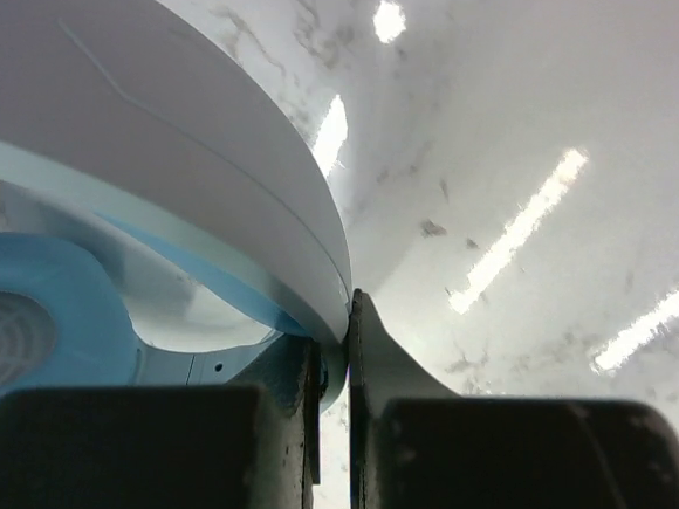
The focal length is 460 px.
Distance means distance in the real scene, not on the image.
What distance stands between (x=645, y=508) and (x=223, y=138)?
0.262 feet

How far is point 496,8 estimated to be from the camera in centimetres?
12.6

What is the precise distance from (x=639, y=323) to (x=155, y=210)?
6.81 inches

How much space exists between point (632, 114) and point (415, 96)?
6.4 cm

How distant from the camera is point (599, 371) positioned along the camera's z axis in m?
0.183

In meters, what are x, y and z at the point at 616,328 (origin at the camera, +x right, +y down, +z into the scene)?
(0.104, 0.028, 0.171)

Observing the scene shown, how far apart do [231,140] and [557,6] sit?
99 mm

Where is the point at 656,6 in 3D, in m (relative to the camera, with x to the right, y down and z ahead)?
(0.083, -0.065, 0.118)

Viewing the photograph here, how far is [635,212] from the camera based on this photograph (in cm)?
14.7

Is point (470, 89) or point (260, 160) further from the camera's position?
point (470, 89)

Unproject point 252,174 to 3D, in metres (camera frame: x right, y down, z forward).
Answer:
(-0.017, -0.016, 0.089)

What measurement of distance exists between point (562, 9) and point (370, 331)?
102mm

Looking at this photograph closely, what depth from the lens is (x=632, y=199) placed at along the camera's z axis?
0.476 ft

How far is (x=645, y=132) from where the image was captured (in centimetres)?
13.4

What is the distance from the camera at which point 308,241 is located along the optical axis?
10.2 cm

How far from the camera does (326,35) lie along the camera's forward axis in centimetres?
14.0

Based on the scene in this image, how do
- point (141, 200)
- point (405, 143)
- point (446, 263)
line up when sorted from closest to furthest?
1. point (141, 200)
2. point (405, 143)
3. point (446, 263)

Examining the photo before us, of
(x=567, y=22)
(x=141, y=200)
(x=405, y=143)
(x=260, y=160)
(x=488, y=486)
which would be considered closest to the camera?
(x=488, y=486)

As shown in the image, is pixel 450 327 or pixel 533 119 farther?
pixel 450 327

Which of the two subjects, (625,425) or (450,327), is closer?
(625,425)

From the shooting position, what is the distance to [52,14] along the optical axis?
0.245 feet

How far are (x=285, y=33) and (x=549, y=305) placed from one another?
134 mm

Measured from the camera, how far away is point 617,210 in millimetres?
148
